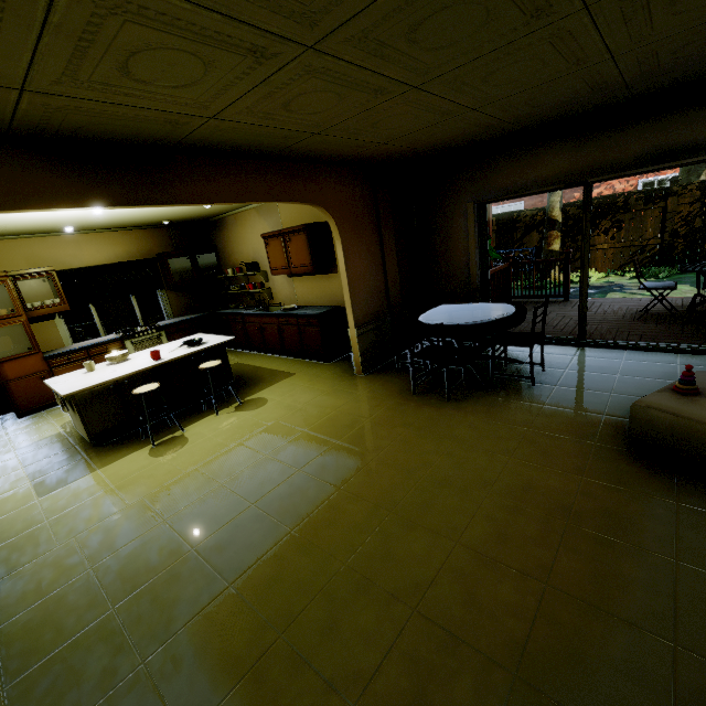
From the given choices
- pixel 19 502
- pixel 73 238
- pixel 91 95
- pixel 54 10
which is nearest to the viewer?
pixel 54 10

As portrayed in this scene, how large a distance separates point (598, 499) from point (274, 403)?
11.7 feet

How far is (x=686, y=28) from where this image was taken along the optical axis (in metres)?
2.21

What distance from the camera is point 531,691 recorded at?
4.79 ft

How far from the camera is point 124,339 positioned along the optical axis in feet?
21.5

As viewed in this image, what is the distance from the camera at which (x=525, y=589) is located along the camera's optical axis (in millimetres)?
1857

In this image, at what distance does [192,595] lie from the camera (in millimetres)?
2133

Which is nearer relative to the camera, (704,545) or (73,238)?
(704,545)

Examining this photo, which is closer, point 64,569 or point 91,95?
point 91,95

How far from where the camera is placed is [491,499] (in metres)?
2.49

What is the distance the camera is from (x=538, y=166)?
14.9ft

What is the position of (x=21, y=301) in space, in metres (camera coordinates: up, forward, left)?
(0.82, 5.67, 5.32)

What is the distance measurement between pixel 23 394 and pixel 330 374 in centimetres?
492

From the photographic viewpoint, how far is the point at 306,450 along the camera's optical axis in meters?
3.46

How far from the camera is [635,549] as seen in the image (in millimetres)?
1972

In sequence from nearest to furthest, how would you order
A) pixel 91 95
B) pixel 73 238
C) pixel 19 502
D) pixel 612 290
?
pixel 91 95 < pixel 19 502 < pixel 73 238 < pixel 612 290

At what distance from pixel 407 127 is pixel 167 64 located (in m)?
2.31

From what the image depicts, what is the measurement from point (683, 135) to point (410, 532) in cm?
477

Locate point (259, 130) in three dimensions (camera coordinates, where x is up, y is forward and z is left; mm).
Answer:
(1764, 2801, 740)

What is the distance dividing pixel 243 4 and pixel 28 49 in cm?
90

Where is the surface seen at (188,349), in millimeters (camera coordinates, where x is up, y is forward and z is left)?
(54, 4906, 2292)

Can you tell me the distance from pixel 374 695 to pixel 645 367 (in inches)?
169

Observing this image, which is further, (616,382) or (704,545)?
(616,382)
